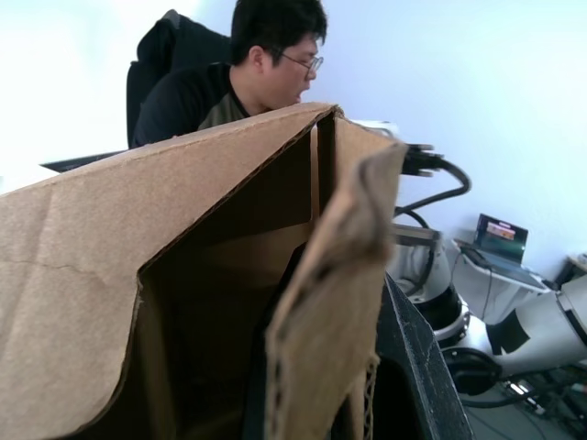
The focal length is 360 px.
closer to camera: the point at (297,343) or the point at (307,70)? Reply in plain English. The closer one is the point at (297,343).
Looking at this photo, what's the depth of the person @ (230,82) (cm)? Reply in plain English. The depth is 92.3 centimetres.
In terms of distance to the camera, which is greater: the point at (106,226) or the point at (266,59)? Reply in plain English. That's the point at (266,59).
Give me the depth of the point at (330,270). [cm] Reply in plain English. Its depth is about 7.0 centimetres.
